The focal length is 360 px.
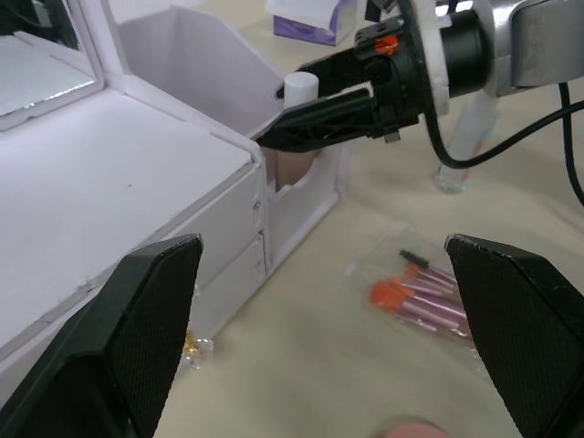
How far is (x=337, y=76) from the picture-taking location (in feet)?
0.84

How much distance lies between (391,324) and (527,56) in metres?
0.19

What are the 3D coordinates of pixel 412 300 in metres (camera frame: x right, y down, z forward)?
(0.091, 0.062, 0.264)

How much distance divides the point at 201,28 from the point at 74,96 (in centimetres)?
13.7

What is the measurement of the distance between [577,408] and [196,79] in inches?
13.99

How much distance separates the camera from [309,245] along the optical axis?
1.028ft

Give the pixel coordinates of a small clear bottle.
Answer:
(453, 147)

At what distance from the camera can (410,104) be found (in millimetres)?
200

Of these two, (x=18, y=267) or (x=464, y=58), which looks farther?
(x=464, y=58)

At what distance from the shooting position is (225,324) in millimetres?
258

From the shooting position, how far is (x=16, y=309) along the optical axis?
0.13m

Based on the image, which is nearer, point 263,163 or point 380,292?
point 263,163

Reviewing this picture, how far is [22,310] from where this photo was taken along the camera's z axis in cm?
12.9

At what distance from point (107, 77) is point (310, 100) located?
13.3cm

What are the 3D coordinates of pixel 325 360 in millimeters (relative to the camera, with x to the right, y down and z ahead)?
(24, 97, 241)

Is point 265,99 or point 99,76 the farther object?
point 265,99

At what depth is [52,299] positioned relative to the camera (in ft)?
0.43

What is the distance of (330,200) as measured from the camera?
325 millimetres
